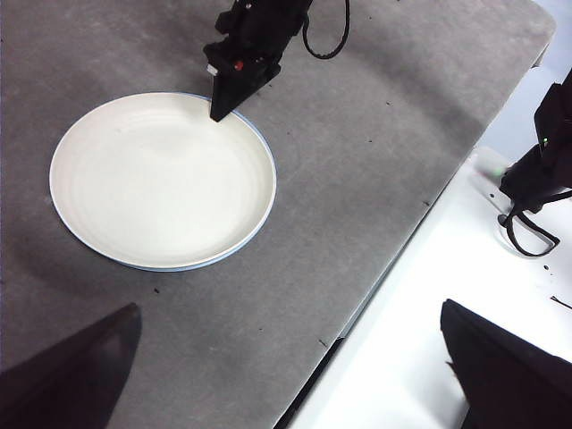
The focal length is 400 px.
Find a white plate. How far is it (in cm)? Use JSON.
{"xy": [161, 192], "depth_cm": 40.6}
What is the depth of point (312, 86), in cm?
54.3
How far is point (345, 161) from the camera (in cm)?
49.2
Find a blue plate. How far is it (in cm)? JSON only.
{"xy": [192, 265], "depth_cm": 36.9}
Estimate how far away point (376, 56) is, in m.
0.608
